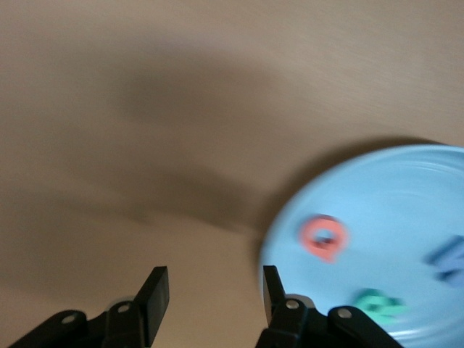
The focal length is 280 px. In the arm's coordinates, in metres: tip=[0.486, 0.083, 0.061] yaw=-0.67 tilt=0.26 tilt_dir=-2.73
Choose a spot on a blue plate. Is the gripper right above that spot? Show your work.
Blue plate: at (367, 238)
Going straight down, the gripper lands at: (229, 221)
Gap right in the picture: about 0.109 m
Gap up in the picture: about -0.008 m
Picture right, in the arm's axes = (cos(yaw), sin(yaw)) = (cos(-0.67), sin(-0.67)) = (0.784, -0.621)
Picture up, in the arm's axes = (-sin(yaw), cos(yaw)) = (0.621, 0.784)
Move = gap right * picture right + gap up * picture up = 0.109 * (0.784, -0.621) + (-0.008) * (0.621, 0.784) = (0.080, -0.074) m
New position = tip + move = (0.486, 0.083) + (0.080, -0.074) = (0.566, 0.009) m
Distance to move = sqrt(0.080^2 + (-0.074)^2) = 0.109 m
Lined up (within 0.02 m)? 0.109 >= 0.02, so no
